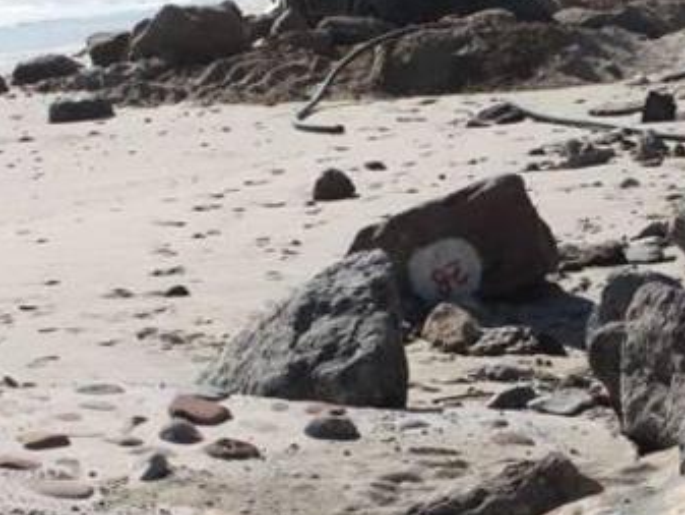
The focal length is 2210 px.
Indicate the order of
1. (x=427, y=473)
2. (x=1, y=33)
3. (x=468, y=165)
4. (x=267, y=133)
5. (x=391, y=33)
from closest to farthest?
1. (x=427, y=473)
2. (x=468, y=165)
3. (x=267, y=133)
4. (x=391, y=33)
5. (x=1, y=33)

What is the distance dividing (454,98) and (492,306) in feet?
28.1

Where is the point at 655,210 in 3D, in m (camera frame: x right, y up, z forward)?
(1.43, 0.22, 10.06)

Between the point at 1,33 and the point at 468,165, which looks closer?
the point at 468,165

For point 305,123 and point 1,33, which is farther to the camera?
point 1,33

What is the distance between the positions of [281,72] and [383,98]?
1.34 metres

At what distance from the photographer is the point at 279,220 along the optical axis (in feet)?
35.2

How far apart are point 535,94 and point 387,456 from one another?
11.0m

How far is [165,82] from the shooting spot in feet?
61.4

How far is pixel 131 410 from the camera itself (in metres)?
6.02

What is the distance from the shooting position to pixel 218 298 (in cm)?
900

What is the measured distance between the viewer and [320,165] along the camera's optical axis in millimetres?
12809

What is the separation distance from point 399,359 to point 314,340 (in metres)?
0.28

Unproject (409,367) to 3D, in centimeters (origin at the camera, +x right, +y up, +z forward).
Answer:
(22, -37, 735)

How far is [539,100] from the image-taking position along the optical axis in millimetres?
15904

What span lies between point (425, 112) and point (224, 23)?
482 centimetres

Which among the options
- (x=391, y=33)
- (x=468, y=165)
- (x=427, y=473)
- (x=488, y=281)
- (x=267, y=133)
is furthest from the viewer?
(x=391, y=33)

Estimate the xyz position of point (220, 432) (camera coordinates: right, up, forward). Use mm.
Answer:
(-325, -466, 5895)

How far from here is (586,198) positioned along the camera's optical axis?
34.7 feet

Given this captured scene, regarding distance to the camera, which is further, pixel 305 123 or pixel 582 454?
pixel 305 123

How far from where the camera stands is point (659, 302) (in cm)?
607

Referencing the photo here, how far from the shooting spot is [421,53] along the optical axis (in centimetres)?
1765

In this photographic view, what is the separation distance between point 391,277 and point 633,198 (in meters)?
3.58
